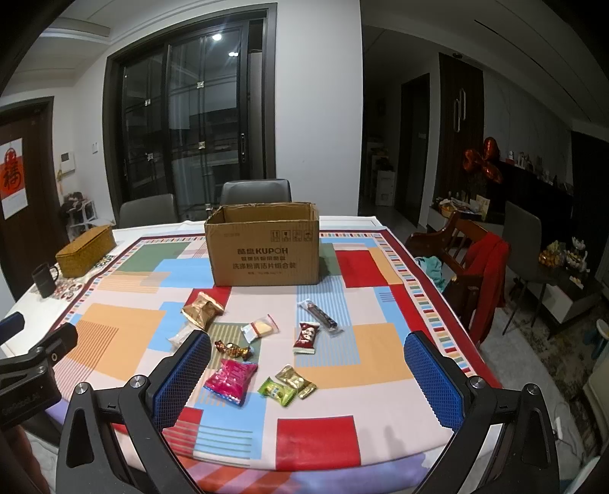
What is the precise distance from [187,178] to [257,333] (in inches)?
68.00

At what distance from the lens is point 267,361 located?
1.110 ft

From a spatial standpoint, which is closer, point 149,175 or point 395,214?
point 149,175

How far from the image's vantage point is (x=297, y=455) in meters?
0.203

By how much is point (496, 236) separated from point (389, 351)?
61.7 cm

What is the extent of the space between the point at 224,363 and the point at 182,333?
0.110 m

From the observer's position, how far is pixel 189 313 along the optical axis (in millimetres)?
388

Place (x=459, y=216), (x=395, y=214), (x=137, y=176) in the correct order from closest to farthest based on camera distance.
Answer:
(x=459, y=216) < (x=137, y=176) < (x=395, y=214)

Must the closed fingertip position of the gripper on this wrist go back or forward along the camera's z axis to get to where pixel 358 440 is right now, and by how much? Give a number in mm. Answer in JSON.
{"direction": "forward", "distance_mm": 90}

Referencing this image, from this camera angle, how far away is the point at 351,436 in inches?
8.86

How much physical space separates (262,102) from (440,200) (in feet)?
6.696

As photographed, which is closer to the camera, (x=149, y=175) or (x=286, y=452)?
(x=286, y=452)

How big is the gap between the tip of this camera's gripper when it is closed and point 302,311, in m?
0.322

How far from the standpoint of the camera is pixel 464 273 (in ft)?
2.385

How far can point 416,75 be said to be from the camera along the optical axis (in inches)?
84.46

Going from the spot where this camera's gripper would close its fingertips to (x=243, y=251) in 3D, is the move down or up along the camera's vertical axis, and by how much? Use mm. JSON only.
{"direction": "up", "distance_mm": 57}

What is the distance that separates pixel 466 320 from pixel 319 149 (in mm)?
1343

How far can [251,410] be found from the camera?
259 mm

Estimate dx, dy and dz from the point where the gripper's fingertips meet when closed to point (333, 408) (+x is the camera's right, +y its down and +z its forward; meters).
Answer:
(0.033, 0.158, 0.136)

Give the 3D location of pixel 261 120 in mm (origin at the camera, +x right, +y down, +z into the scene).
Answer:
(-329, -1001, 1425)

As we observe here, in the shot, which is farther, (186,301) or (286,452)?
(186,301)

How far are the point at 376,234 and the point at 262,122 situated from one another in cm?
123.3

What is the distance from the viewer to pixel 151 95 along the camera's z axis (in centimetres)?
124.0

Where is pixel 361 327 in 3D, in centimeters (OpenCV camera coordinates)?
(9.6, 11.8, 40.1)

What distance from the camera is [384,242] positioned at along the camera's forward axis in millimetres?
722

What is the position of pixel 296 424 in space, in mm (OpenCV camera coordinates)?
(-15, 204, 244)

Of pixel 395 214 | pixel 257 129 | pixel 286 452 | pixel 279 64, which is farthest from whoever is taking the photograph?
pixel 395 214
